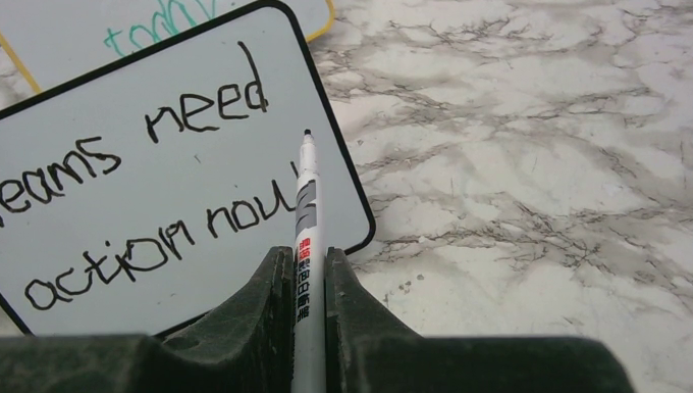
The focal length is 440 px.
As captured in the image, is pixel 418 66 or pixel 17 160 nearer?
pixel 17 160

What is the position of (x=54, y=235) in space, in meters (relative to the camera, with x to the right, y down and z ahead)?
(-0.221, 0.029, 0.323)

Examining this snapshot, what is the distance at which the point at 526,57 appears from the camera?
1.682 ft

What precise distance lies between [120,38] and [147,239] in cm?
27.1

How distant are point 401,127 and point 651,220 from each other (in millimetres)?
244

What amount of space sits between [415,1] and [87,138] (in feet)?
1.511

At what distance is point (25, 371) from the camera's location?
1.22 inches

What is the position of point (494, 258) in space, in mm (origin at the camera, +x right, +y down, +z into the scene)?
(128, 54, 388)

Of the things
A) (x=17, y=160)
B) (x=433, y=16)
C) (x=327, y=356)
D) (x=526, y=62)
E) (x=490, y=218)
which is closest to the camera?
(x=327, y=356)

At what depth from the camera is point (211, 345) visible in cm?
7.0

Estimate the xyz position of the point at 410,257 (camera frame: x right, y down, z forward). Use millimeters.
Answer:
(57, 55, 399)

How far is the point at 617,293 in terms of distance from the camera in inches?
14.10

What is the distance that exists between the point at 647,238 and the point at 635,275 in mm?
38

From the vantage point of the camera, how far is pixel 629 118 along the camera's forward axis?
0.448 meters

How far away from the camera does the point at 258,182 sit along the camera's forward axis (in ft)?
1.123

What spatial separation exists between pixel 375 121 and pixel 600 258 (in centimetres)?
25.4

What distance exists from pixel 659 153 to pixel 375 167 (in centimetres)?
26.5

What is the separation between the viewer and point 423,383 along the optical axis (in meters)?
0.032

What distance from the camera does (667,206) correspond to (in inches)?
15.41

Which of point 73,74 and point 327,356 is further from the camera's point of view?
point 73,74

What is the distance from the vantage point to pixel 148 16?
19.13 inches

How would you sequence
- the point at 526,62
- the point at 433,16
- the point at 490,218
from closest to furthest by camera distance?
the point at 490,218
the point at 526,62
the point at 433,16

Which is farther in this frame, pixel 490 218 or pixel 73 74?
pixel 73 74
